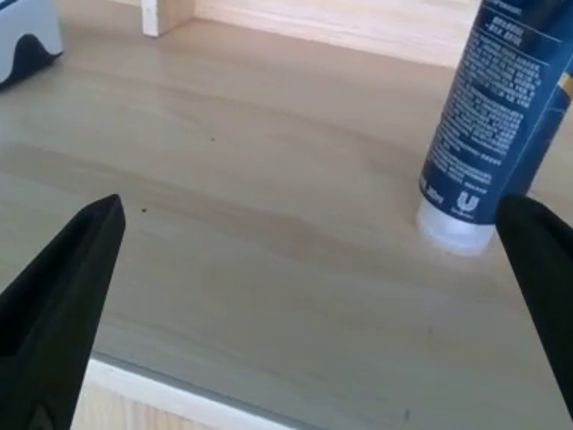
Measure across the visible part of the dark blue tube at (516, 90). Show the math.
True size: about 5.6 cm
Edges: (459, 61), (562, 113)
Size in pixels = sqrt((562 - 459)^2 + (113 - 61)^2) = 115 px
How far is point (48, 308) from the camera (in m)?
0.082
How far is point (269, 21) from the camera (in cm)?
58.7
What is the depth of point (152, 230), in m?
0.272
